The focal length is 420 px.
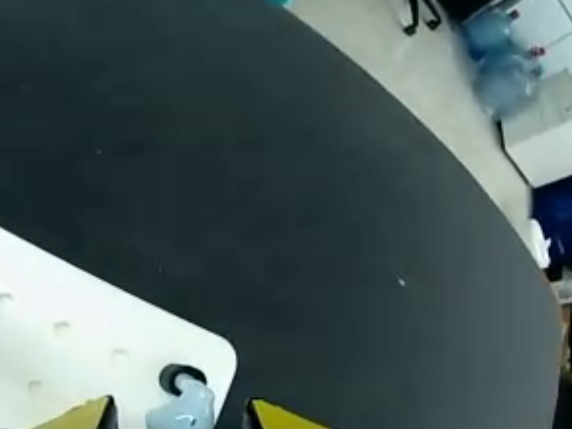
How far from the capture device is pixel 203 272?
14.9 centimetres

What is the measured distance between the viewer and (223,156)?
16.9cm

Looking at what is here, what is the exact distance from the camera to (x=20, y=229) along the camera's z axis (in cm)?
11.4

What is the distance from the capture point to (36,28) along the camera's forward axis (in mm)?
136

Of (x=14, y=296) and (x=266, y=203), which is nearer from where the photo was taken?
(x=14, y=296)

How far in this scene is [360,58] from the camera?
165.4 centimetres

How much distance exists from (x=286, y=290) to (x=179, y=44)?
0.119 meters

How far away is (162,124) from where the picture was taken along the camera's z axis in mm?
156

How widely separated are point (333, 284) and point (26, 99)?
148 mm

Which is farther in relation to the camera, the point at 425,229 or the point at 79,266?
the point at 425,229

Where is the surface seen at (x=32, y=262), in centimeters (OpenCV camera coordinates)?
(-7.6, 1.4, 10.8)

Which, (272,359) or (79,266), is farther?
(272,359)

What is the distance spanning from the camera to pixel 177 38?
0.175 m

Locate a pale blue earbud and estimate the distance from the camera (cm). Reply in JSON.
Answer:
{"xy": [177, 420], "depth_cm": 9.0}

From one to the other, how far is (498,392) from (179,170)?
26.7 centimetres

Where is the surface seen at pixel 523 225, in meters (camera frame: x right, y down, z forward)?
(1.293, 0.030, 1.967)

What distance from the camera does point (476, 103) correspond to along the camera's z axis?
2271mm

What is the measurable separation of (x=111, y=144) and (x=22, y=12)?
75 millimetres
